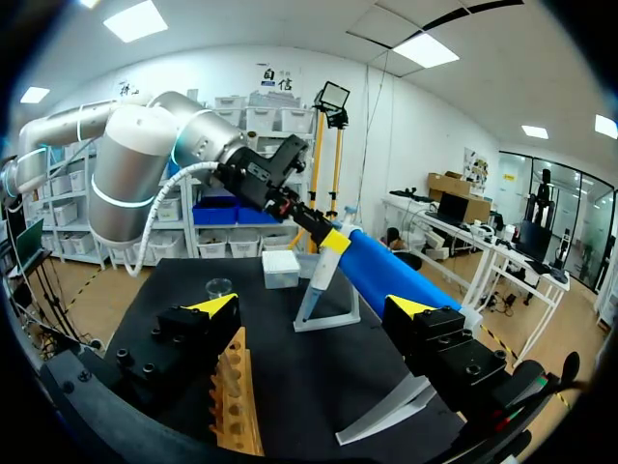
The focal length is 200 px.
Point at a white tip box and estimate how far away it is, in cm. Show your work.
Pixel: (282, 268)
Edges: (263, 270), (299, 267)
Span in the image = sqrt((299 - 263)**2 + (270 - 267)**2) = 36 px
Physical span ~ 10.4 cm
Distance = focal length * physical span / span in the image = 200 * 10.4 / 36 = 57.8 cm
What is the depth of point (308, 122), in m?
1.705
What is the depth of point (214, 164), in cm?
20.8
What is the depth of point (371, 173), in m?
2.625
